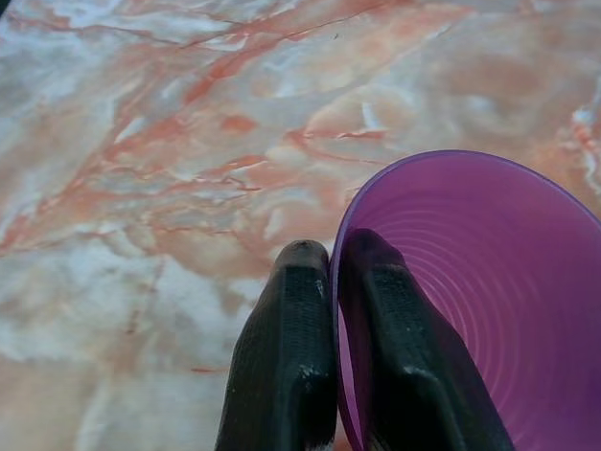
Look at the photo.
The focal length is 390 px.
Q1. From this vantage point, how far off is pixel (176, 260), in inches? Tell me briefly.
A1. Pixel (176, 260) sits 8.4 inches from the camera.

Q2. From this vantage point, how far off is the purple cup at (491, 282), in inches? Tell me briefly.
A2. The purple cup at (491, 282) sits 4.8 inches from the camera.

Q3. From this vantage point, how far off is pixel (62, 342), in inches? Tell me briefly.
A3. Pixel (62, 342) sits 7.6 inches from the camera.

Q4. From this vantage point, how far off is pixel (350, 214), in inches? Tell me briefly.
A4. Pixel (350, 214) sits 3.9 inches from the camera.

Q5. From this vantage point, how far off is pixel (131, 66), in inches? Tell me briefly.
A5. Pixel (131, 66) sits 13.2 inches from the camera.

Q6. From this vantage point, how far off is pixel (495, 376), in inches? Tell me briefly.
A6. Pixel (495, 376) sits 4.6 inches from the camera.

